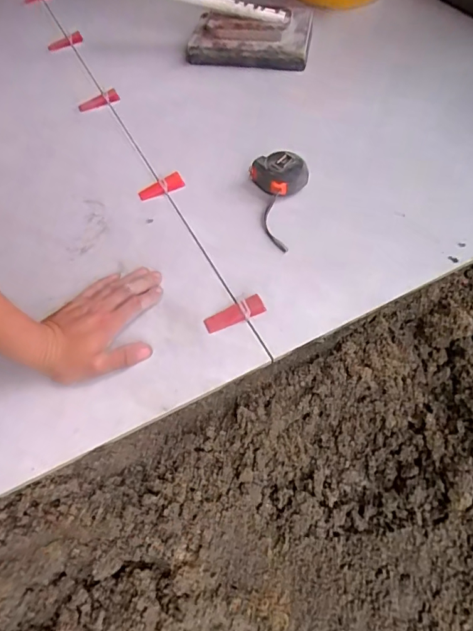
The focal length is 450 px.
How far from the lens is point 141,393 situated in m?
0.48

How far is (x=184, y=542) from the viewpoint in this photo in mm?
473

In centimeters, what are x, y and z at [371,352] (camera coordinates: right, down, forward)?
(16.9, 4.6, 56.4)

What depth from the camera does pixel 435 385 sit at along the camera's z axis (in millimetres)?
570

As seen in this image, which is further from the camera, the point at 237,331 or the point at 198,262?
the point at 198,262

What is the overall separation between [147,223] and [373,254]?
310mm

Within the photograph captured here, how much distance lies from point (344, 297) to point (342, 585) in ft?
1.02

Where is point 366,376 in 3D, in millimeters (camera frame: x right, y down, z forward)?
(160, 75, 558)

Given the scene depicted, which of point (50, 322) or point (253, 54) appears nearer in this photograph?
point (50, 322)

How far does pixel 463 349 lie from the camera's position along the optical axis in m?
0.56

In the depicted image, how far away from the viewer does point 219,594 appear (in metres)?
0.48

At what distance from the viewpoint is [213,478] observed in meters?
0.50

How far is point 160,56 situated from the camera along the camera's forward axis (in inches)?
36.48

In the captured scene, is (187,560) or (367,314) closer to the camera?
(187,560)

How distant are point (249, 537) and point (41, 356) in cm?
29.4

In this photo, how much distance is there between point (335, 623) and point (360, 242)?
43.4 cm

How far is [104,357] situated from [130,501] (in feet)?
0.50

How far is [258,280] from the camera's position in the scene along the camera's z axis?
56.7 cm

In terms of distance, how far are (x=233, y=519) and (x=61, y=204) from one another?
499mm

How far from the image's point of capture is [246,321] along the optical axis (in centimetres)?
53.2

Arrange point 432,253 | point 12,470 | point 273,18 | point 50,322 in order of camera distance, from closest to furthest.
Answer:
point 12,470, point 50,322, point 432,253, point 273,18

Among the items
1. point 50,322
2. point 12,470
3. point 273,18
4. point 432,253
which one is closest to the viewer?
point 12,470

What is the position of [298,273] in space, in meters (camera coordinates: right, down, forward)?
(0.080, -0.055, 0.574)
